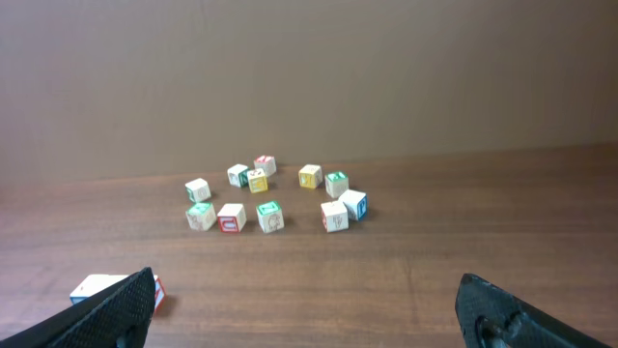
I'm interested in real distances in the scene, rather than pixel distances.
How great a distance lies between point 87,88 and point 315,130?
45.3cm

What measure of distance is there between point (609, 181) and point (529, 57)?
0.754 feet

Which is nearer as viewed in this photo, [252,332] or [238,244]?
[252,332]

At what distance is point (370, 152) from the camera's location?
62.4 cm

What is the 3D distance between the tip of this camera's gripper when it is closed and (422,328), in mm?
238

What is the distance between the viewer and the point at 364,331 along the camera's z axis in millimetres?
286

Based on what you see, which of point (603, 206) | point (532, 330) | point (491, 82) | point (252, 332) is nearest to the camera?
point (532, 330)

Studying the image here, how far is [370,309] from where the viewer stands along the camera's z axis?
0.31 metres

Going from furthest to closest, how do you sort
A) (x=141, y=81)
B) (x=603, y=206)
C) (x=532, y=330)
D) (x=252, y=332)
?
(x=141, y=81) > (x=603, y=206) > (x=252, y=332) > (x=532, y=330)

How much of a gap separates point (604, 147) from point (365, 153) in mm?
422

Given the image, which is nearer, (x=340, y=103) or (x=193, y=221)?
(x=193, y=221)

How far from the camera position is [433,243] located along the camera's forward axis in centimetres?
38.3

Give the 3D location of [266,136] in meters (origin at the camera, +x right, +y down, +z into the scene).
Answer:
(-0.080, -0.072, 0.627)

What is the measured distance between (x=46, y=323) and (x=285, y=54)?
548mm

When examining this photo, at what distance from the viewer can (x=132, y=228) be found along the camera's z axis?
0.50 metres

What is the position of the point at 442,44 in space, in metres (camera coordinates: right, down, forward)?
(0.232, -0.217, 0.530)

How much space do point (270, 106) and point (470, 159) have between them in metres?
0.39

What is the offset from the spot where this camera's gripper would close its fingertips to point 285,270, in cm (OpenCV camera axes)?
(-2.4, 8.0, 27.6)

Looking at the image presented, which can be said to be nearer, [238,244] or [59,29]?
[238,244]

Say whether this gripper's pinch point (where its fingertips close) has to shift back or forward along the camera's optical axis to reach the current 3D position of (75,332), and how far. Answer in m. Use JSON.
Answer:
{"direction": "back", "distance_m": 0.031}

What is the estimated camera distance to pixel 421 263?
35.4cm

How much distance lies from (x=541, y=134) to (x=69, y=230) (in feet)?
2.80

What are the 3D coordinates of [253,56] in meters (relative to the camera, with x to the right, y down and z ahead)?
(-0.094, -0.208, 0.561)

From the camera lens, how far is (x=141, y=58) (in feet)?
1.89

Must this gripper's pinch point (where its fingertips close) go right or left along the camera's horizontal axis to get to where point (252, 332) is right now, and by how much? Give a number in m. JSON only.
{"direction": "left", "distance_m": 0.051}

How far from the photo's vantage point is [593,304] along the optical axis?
0.28 metres

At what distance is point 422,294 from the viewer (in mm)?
315
